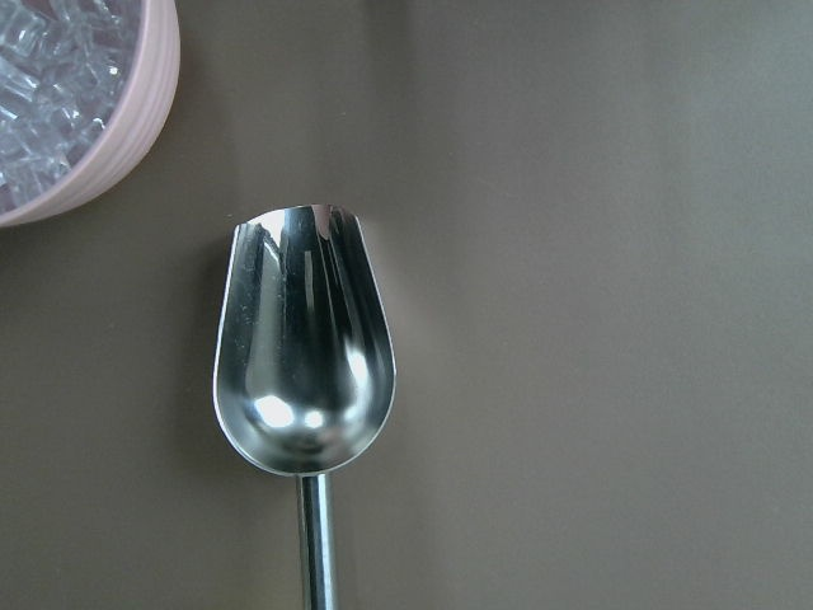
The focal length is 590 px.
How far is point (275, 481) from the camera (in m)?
0.350
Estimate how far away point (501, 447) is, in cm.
33.7
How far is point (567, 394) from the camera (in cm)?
33.2
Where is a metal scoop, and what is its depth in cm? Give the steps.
Location: (302, 361)
Opposite edges: (213, 397), (386, 414)
Size in pixels = √((386 - 213)² + (414 - 397)²) = 174 px
Actual size ≈ 9.3 cm
Distance from the camera = focal length × actual size / size in pixels = 590 × 9.3 / 174 = 31.5 cm
